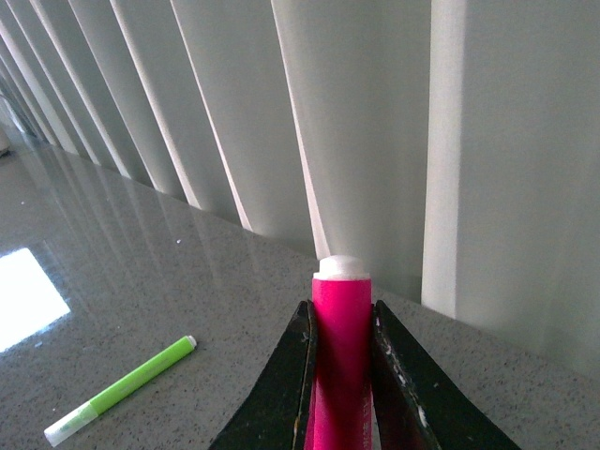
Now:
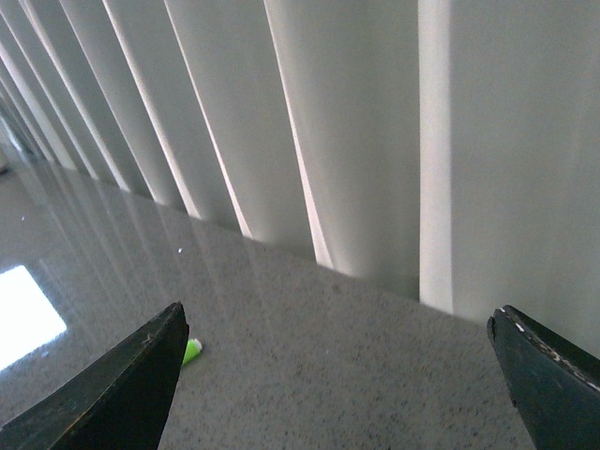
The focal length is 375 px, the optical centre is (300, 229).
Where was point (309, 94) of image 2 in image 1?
[313, 85]
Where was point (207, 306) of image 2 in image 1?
[204, 300]
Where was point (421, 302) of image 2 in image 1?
[423, 304]
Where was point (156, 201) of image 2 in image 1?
[156, 189]
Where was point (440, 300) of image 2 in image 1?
[442, 303]
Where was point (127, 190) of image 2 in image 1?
[128, 177]
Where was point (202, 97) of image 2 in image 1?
[202, 84]
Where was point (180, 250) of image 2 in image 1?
[179, 241]
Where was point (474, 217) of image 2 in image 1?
[482, 220]
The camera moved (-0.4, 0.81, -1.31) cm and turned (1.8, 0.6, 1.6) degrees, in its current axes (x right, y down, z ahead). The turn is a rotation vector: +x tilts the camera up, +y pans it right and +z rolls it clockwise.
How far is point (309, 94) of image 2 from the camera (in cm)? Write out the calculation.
Same point in image 1: (313, 85)
Lens distortion: small
Without the rotation = (313, 85) rotated by (-1.8, -0.6, -1.6) degrees = (305, 98)
Parallax in x = 305 - 309 = -4 px, too small to triangulate
Depth ≈ 33.4 cm
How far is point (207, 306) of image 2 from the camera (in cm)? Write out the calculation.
Same point in image 1: (204, 300)
Lens distortion: small
Without the rotation = (204, 300) rotated by (-1.8, -0.6, -1.6) degrees = (201, 315)
Parallax in y = 315 - 306 = 9 px, too small to triangulate
Depth ≈ 44.1 cm
